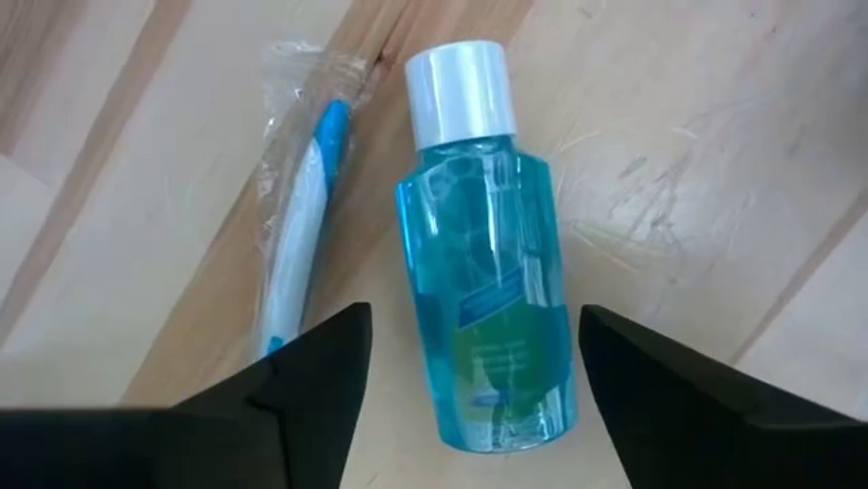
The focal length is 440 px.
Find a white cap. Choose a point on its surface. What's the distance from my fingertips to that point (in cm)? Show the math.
Where the fingertips would meet: at (477, 321), depth ≈ 10.9 cm
White cap: at (461, 95), depth ≈ 8.9 cm
Ahead = object depth - fingertip depth = 8.9 - 10.9 = -2.0 cm
Right of the fingertips ≈ -0.5 cm
Down from the fingertips ≈ -4.9 cm
Straight-line distance = sqrt(ahead^2 + right^2 + down^2) = sqrt((-2.0)^2 + (-0.5)^2 + (-4.9)^2) = 5.3 cm
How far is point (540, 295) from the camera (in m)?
0.09
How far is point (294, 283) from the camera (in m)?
0.11
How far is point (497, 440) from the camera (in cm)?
9.6
